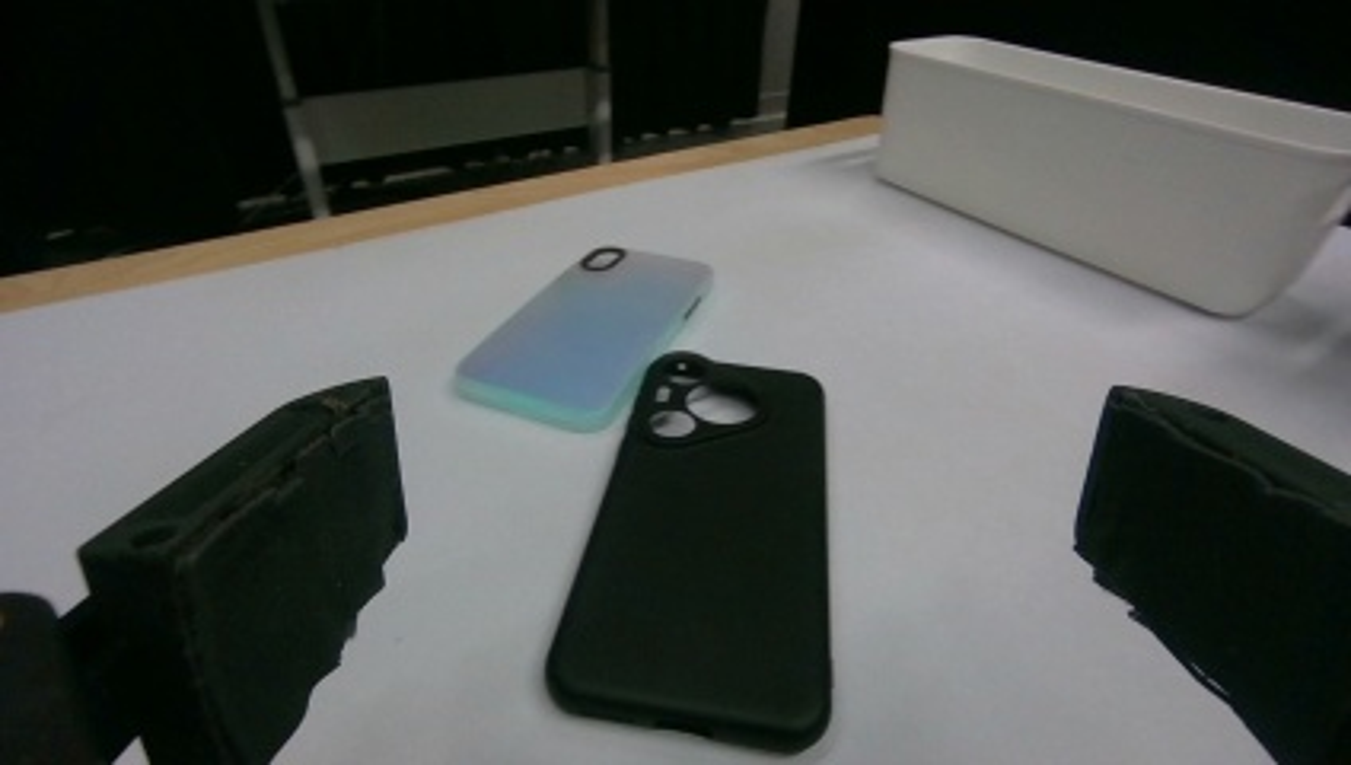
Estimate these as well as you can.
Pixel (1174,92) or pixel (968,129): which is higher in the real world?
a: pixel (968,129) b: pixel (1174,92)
b
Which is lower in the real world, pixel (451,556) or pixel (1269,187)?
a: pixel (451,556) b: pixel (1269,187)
a
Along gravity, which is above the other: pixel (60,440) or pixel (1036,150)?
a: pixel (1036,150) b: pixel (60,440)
a
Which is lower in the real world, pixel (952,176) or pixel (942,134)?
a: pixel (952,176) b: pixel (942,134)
a
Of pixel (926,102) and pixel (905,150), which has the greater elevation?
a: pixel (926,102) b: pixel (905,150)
a
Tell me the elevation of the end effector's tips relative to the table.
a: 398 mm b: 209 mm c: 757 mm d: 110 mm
d
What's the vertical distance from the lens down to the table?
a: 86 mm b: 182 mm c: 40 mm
b
